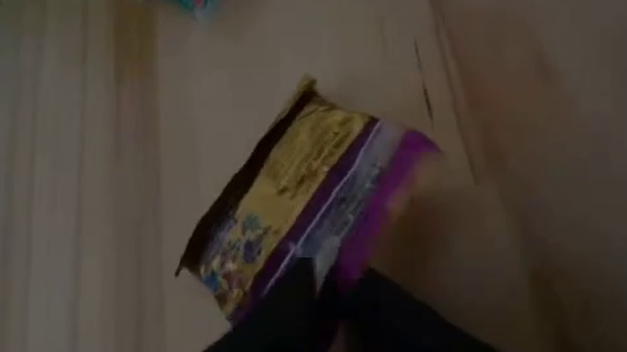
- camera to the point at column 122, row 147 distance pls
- 0.176 meters
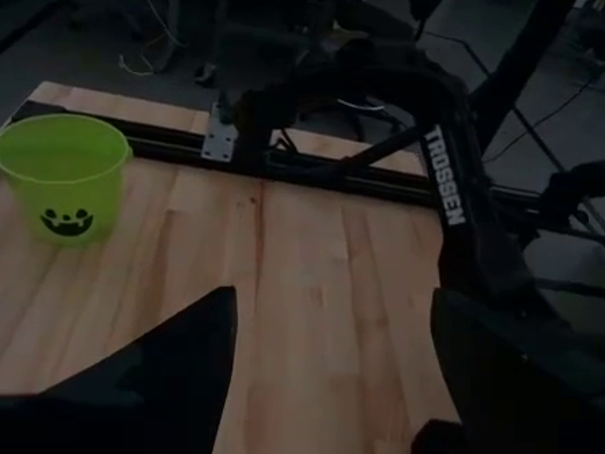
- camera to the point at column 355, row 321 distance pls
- 0.596 meters
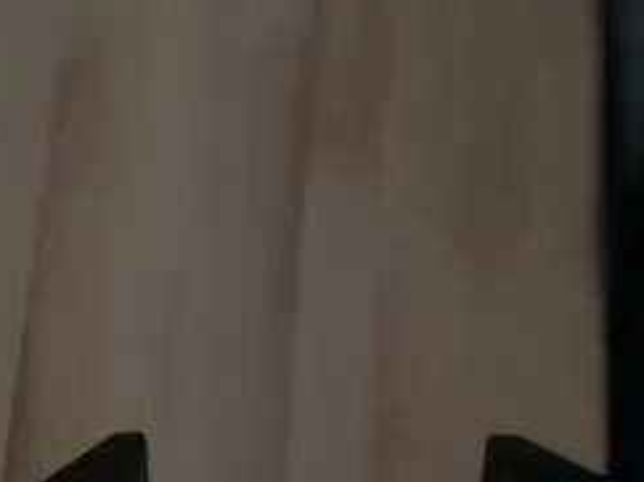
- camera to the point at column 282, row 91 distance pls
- 0.525 meters
